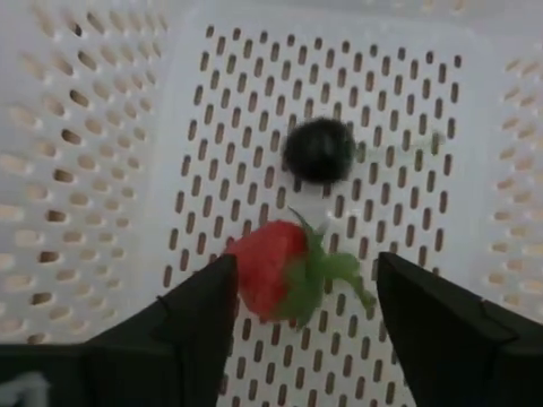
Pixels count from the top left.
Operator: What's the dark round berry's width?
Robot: 1.1 inches
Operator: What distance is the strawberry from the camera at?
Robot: 5.2 inches
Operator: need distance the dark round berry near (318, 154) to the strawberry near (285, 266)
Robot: 1.8 inches
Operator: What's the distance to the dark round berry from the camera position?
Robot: 5.5 inches
